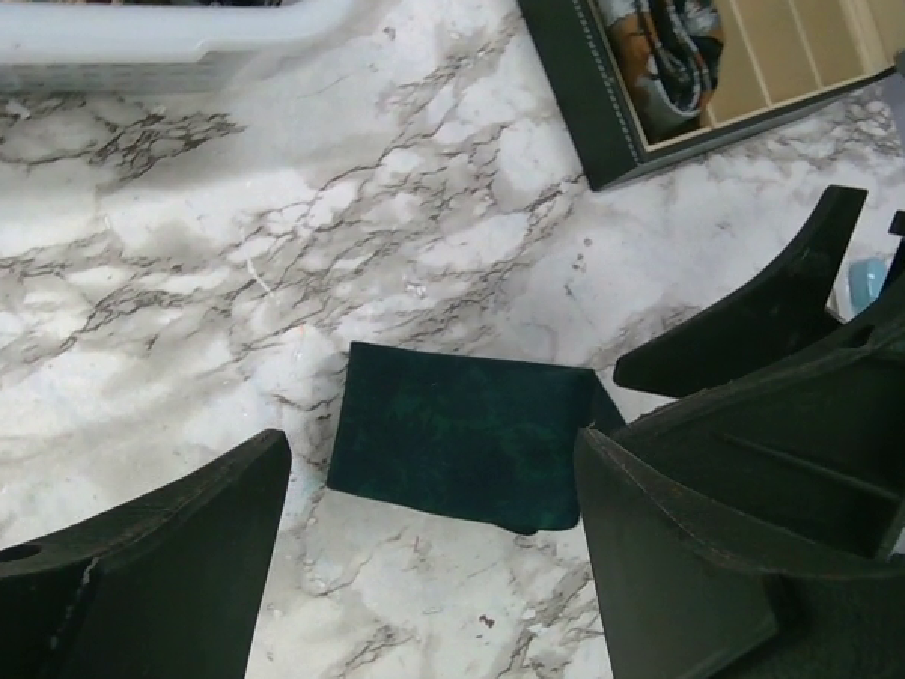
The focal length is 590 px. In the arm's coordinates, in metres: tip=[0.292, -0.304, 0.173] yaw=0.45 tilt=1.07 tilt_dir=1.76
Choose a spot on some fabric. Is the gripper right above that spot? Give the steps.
Fabric: at (461, 437)
Where the gripper would land: (309, 447)
Error right in the picture: about 0.051 m
Error up in the picture: about 0.004 m
Picture right, in the arm's axes = (cos(yaw), sin(yaw)) = (cos(0.45), sin(0.45)) = (0.900, 0.435)
Picture up, in the arm's axes = (-sin(yaw), cos(yaw)) = (-0.435, 0.900)
Move = error right * picture right + error up * picture up = 0.051 * (0.900, 0.435) + 0.004 * (-0.435, 0.900) = (0.044, 0.026) m
New position = tip + move = (0.292, -0.304) + (0.044, 0.026) = (0.336, -0.278) m
Length of the move = sqrt(0.044^2 + 0.026^2) = 0.051 m
Lined up (within 0.02 m)? 0.051 >= 0.02, so no
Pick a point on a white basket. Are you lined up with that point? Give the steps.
White basket: at (29, 45)
Where the gripper would land: (309, 447)
Error right in the picture: about -0.103 m
Error up in the picture: about 0.111 m
Picture right, in the arm's axes = (cos(yaw), sin(yaw)) = (cos(0.45), sin(0.45)) = (0.900, 0.435)
Picture up, in the arm's axes = (-sin(yaw), cos(yaw)) = (-0.435, 0.900)
Move = error right * picture right + error up * picture up = -0.103 * (0.900, 0.435) + 0.111 * (-0.435, 0.900) = (-0.141, 0.055) m
New position = tip + move = (0.292, -0.304) + (-0.141, 0.055) = (0.151, -0.249) m
Length of the move = sqrt((-0.141)^2 + 0.055^2) = 0.151 m
Lined up (within 0.02 m)? 0.151 >= 0.02, so no
